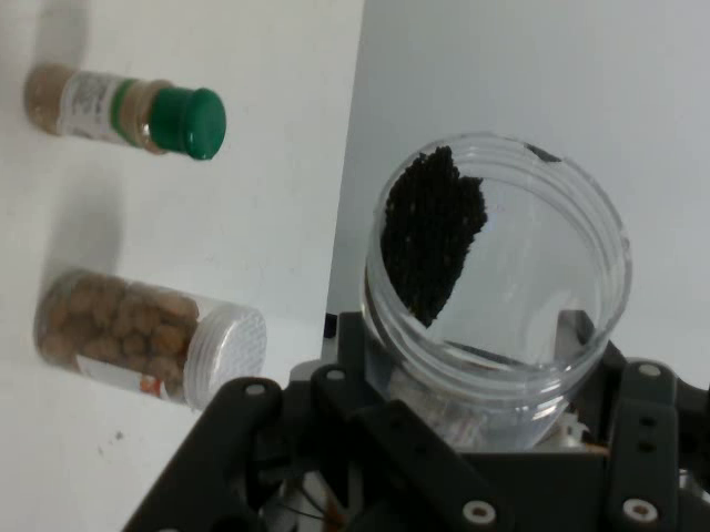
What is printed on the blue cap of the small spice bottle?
The cap is green, not blue.
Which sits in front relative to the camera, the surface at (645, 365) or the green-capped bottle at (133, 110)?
The surface at (645, 365)
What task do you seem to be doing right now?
I seem to be holding a clear jar with some dark material in it, perhaps to pour it out or move it.
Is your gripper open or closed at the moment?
Closed around a clear jar.
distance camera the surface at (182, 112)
Around 32.6 centimetres
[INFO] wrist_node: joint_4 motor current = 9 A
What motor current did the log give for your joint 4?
The log gave a motor current of 9 A for joint 4.
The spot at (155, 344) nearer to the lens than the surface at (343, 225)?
Yep
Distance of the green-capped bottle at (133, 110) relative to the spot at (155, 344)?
Around 12.6 centimetres
